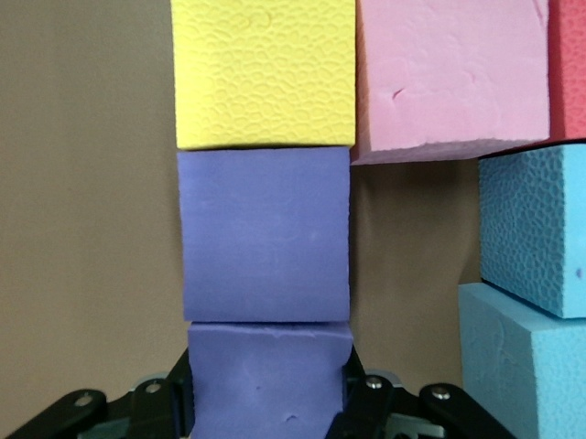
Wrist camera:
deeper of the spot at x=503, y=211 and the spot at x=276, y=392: the spot at x=503, y=211
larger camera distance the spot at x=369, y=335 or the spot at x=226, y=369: the spot at x=369, y=335
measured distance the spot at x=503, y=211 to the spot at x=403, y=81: 8.2 centimeters
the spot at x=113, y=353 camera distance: 19.3 centimeters
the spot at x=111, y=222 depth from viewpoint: 18.7 centimeters
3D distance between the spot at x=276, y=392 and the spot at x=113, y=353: 11.7 centimeters
